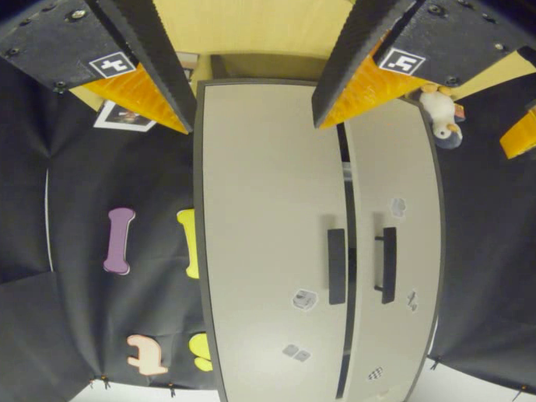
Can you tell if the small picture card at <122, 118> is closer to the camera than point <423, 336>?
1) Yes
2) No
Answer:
2
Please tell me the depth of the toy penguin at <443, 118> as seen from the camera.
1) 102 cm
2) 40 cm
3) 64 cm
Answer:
3
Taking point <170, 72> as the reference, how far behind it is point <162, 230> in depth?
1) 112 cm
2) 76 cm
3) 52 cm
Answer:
2
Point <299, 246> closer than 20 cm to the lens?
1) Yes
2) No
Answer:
2
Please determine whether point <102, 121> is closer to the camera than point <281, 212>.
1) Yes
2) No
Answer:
2
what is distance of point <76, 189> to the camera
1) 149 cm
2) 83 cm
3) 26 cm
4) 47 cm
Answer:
2
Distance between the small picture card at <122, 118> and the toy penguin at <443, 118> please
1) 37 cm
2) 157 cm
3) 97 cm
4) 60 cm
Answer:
3
